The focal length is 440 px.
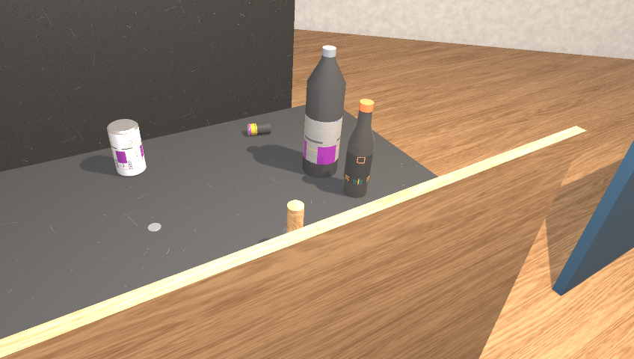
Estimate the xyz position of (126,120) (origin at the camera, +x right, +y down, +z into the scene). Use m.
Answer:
(-0.437, -0.135, 1.019)

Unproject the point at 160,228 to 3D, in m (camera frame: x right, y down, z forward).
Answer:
(-0.321, 0.100, 0.909)

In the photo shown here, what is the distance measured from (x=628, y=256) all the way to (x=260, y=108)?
1665mm

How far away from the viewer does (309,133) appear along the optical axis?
1.04 meters

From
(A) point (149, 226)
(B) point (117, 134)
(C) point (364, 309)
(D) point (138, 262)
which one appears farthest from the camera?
(B) point (117, 134)

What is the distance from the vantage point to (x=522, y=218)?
85.0 centimetres

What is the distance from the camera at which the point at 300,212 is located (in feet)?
2.71

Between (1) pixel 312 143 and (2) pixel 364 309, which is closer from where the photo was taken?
(2) pixel 364 309

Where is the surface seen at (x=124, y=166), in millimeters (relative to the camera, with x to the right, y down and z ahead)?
(-445, -30, 1027)

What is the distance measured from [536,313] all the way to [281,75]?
4.167 feet

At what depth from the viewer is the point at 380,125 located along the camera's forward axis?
107.12 inches

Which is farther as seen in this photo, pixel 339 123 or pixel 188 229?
pixel 339 123

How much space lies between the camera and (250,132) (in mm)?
1220

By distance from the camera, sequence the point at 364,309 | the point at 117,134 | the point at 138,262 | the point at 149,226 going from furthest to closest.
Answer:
the point at 117,134, the point at 149,226, the point at 138,262, the point at 364,309

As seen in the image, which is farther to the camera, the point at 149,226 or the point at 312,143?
the point at 312,143

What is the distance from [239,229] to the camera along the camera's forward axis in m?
0.92

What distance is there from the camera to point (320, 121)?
100.4 centimetres

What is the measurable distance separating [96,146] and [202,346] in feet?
3.55

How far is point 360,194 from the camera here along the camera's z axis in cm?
103.4

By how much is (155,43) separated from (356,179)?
774 millimetres

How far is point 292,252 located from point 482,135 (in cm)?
243.3

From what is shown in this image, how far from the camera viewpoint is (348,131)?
1.30 metres

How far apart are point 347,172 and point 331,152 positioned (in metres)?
0.08
